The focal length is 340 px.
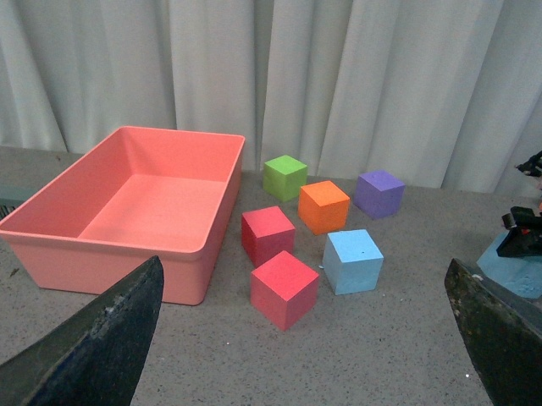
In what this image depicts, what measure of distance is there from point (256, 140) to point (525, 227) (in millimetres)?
487

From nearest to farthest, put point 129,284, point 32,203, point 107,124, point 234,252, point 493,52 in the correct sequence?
point 129,284
point 32,203
point 234,252
point 493,52
point 107,124

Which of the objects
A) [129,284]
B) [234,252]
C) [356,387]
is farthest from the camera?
[234,252]

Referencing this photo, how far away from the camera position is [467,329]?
89 millimetres

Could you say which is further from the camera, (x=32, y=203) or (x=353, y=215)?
(x=353, y=215)

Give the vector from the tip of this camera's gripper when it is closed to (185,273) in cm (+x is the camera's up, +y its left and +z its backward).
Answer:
(-5.6, 10.7, -28.0)

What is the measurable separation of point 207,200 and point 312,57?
0.324 m

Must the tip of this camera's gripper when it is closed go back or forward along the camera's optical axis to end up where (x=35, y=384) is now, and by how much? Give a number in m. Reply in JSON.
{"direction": "back", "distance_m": 0.045}

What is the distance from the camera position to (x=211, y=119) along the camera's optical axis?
692 millimetres

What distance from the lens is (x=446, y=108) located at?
0.613 metres

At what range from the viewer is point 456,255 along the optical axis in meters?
0.538

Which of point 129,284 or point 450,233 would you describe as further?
point 450,233

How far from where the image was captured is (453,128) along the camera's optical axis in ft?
2.103

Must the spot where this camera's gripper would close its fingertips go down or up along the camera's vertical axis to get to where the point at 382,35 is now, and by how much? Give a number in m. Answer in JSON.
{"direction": "up", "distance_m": 0.306}

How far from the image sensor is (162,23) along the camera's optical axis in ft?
2.030

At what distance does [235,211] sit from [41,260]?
303mm

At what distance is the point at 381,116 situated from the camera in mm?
651

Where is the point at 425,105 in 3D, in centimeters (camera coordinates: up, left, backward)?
(18.8, -28.4, -61.4)

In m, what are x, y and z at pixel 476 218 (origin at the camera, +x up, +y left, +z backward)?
(-0.020, -0.389, -0.632)

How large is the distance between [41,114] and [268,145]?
0.492 m

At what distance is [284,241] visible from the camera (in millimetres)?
483

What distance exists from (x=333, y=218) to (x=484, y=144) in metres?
0.363

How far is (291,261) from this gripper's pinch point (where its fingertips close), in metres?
0.325

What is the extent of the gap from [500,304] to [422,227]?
0.565 metres

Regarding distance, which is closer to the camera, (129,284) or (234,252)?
(129,284)

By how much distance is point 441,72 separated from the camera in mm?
579

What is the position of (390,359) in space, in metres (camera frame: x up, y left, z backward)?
(-0.172, -0.136, -0.379)
